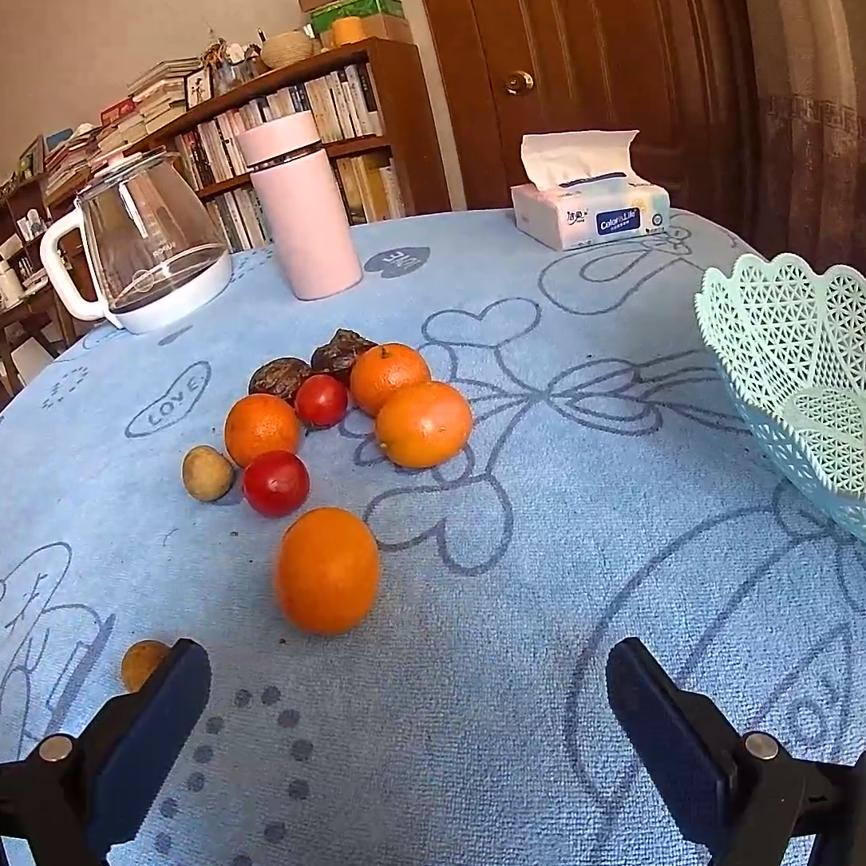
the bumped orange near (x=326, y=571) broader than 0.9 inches yep
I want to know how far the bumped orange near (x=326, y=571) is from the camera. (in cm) about 15 centimetres
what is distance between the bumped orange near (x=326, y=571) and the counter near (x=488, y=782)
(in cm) about 8 centimetres
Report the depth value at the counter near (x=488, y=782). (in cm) about 12 centimetres
